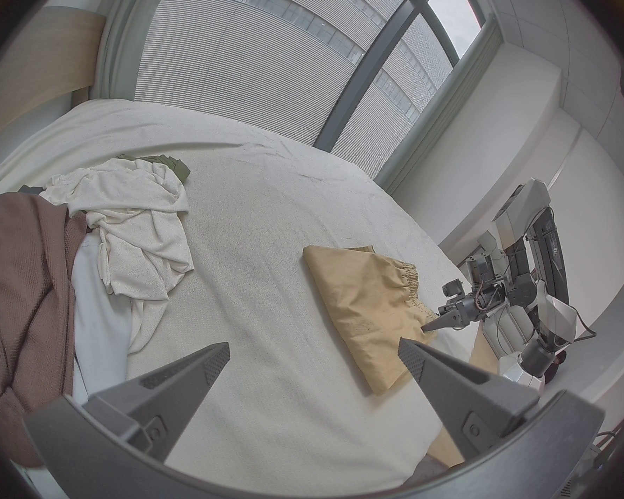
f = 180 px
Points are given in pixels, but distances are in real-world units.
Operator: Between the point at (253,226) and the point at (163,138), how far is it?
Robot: 417 mm.
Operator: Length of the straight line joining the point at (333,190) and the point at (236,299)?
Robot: 564 mm.
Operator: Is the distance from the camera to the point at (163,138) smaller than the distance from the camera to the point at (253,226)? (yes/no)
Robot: No.
